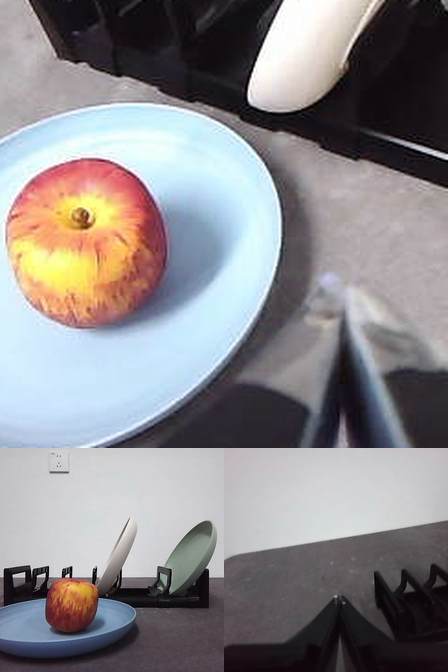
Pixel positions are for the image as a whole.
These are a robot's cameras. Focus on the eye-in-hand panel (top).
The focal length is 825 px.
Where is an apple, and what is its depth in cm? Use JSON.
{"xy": [87, 243], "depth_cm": 35.3}
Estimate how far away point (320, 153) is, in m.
0.457
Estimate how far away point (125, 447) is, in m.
0.358
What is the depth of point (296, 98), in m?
0.387
